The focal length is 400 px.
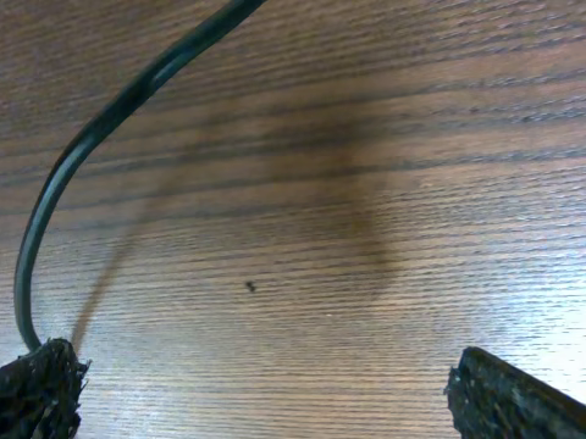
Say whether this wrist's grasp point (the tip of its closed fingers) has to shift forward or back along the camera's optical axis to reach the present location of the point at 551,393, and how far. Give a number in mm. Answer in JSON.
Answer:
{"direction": "back", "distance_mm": 23}

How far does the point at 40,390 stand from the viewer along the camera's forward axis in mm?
77

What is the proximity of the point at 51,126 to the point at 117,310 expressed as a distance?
74mm

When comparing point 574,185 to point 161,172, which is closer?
point 574,185

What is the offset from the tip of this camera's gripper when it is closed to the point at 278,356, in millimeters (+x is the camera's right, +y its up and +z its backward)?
(1, -15, -48)

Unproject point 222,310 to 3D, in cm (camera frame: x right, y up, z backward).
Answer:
(-2.6, -3.3, -14.3)

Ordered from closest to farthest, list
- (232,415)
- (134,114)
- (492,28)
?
(492,28) → (134,114) → (232,415)

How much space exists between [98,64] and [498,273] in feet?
0.47

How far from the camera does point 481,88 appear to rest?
0.11 meters

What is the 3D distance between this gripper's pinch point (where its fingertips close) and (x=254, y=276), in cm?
4.5

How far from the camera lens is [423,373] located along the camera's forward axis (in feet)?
0.44

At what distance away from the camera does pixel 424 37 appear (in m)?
0.11

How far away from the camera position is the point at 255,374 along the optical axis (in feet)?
0.48

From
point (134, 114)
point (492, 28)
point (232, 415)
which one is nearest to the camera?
point (492, 28)

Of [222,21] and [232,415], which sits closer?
[222,21]

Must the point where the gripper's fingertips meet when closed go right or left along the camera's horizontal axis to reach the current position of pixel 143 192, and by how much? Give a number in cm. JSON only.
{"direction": "left", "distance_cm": 4.7}

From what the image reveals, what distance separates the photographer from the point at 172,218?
0.14 m

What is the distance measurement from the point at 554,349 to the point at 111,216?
15.2 centimetres

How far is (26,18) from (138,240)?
0.09 metres

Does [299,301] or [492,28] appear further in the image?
[299,301]

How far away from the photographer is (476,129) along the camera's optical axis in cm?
11.3

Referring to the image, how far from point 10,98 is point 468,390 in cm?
17.4

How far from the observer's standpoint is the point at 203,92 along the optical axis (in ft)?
0.41

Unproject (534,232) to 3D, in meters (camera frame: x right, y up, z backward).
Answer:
(0.068, -0.004, -0.116)

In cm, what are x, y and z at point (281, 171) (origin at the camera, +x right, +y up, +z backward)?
(-0.4, 1.5, -12.6)

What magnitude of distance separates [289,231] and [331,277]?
0.02 metres

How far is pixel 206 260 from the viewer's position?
5.47 inches
